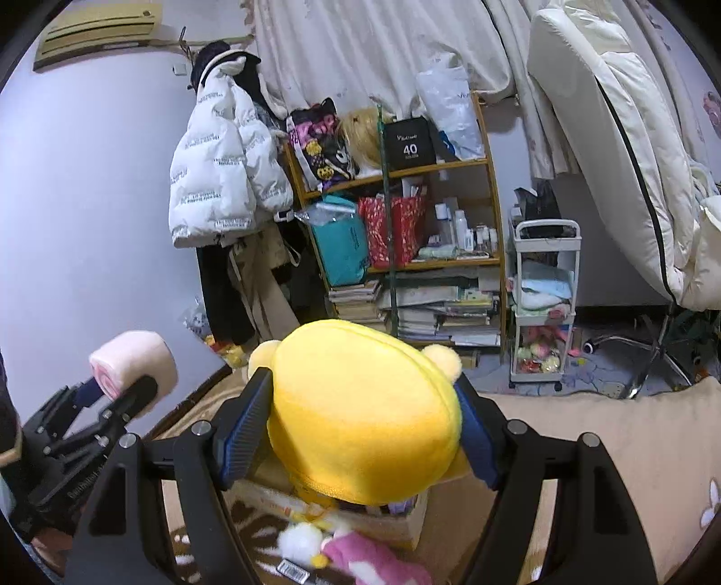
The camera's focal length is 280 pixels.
**Depth of the spot at pixel (428, 365) from the viewer? Answer in centimeters. Answer in JSON.**
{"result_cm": 9.2}

**Which one is more in the foreground, the spot at pixel (469, 349) or the spot at pixel (475, 501)? Answer in JSON.**
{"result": "spot at pixel (475, 501)"}

**From this vantage point, how far off is the spot at pixel (239, 102)? Answer in centimeters. Answer in JSON.**
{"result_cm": 78.6}

**Relative to the camera, is the spot at pixel (291, 514) farther off than the spot at pixel (166, 408)? Answer in JSON.**
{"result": false}

**Distance from the spot at pixel (475, 501) to the spot at pixel (166, 408)? Answer in centimeters. Answer in JSON.**
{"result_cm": 135.1}

**What's the z-distance of the spot at pixel (497, 315) from the camera? Answer in centimeters. Answer in JSON.**
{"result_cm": 93.9}

